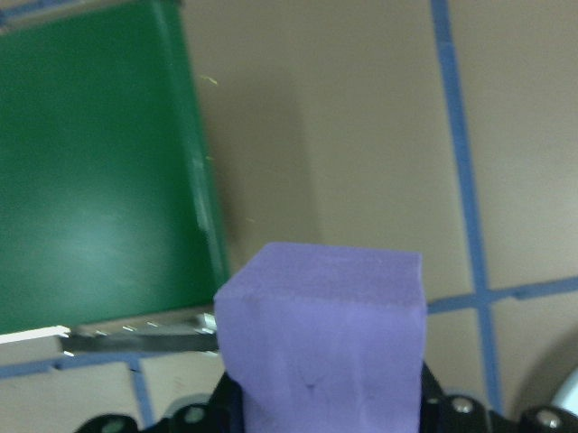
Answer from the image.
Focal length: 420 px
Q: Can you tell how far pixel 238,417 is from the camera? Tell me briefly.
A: The camera sees pixel 238,417 at a depth of 5.0 inches.
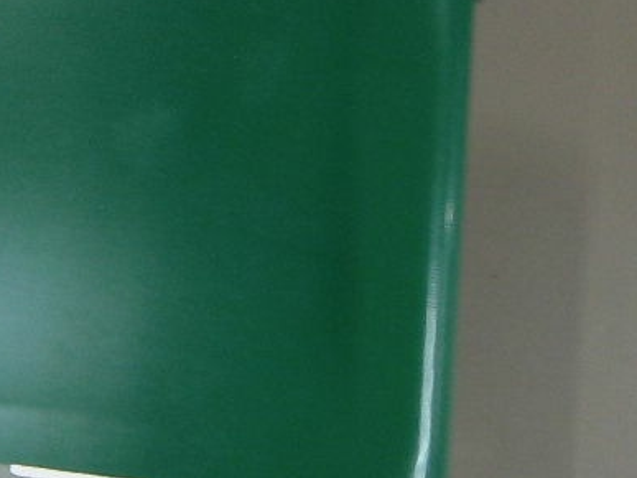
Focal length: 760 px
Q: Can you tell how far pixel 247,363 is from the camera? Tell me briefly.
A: The camera sees pixel 247,363 at a depth of 8.8 inches.
